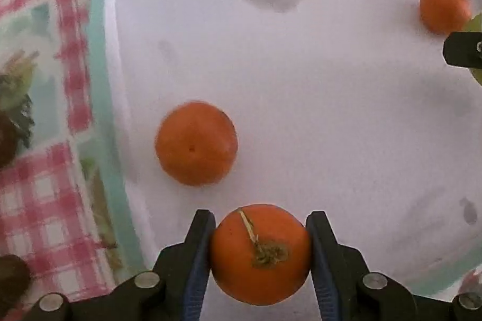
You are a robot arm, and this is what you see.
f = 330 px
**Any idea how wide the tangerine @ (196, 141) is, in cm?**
3.4 cm.

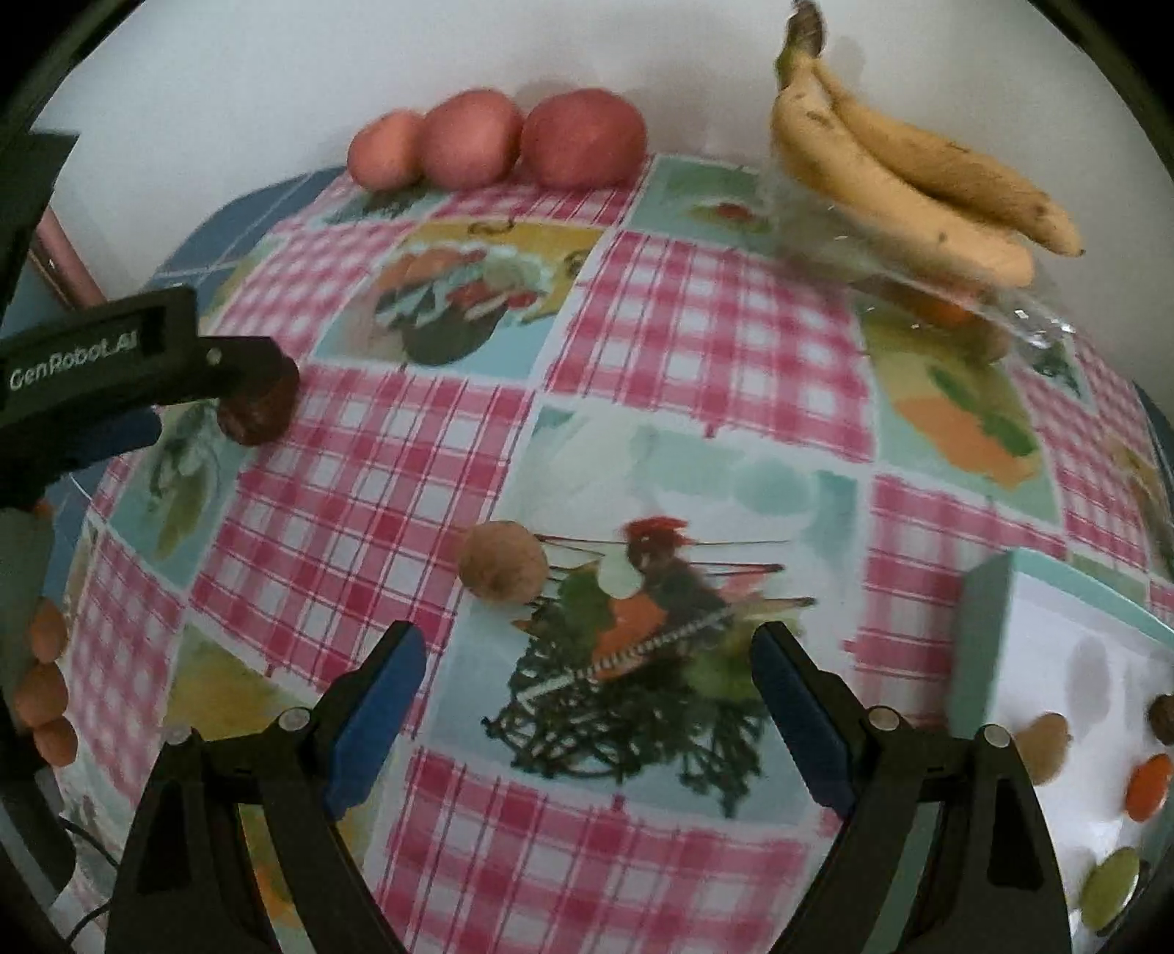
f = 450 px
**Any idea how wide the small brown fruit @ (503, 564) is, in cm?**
2.5 cm.

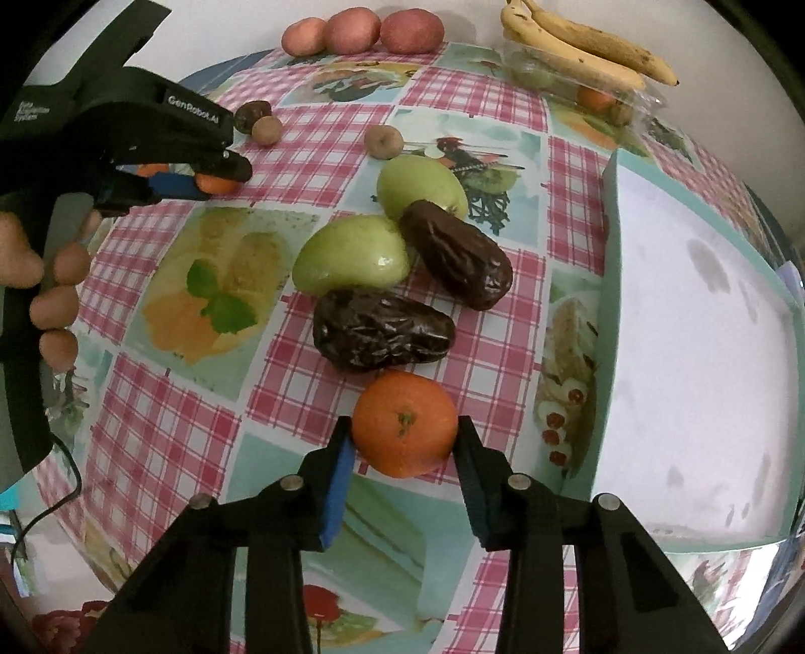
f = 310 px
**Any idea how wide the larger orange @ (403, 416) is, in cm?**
3.7 cm.

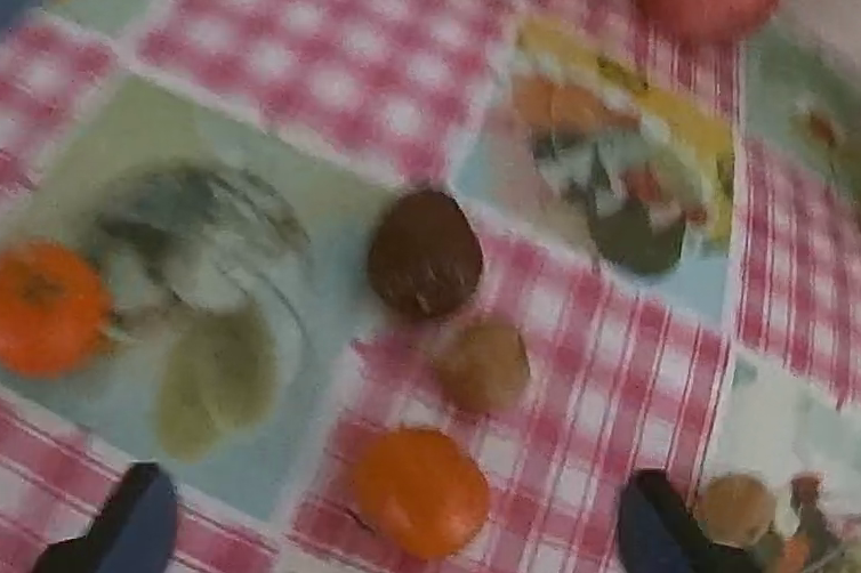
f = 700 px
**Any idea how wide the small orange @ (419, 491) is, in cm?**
3.5 cm.

